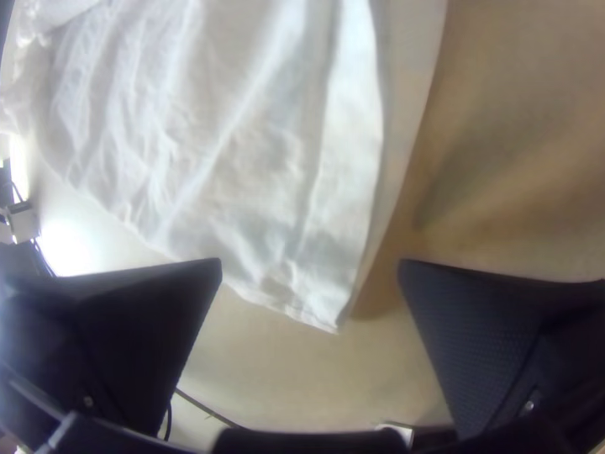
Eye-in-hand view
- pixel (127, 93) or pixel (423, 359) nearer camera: pixel (423, 359)
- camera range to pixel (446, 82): 0.097 metres
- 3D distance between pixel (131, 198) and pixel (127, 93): 0.077 metres
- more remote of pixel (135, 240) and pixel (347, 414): pixel (135, 240)
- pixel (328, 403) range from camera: 0.180 metres
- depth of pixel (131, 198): 0.184 metres
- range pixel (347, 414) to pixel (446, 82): 0.215 metres
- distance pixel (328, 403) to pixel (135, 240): 0.191 metres
